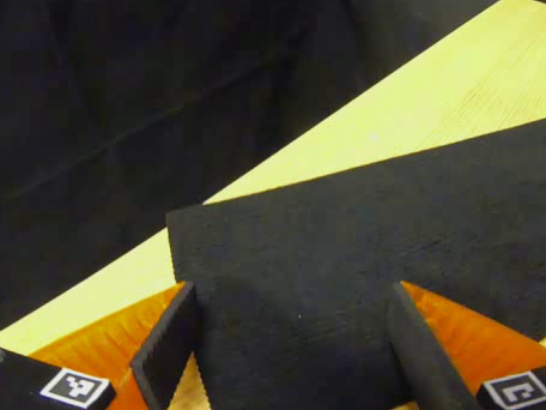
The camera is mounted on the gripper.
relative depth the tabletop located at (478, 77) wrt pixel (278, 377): 0.121 metres
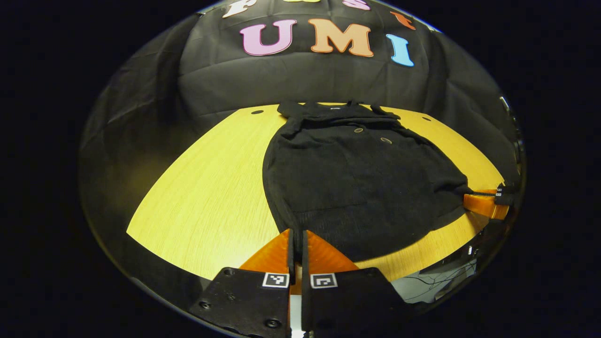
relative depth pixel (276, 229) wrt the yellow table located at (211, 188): -0.053 metres
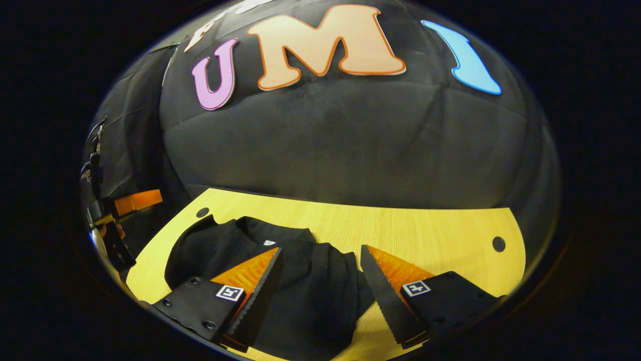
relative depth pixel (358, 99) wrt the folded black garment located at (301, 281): 0.079 metres
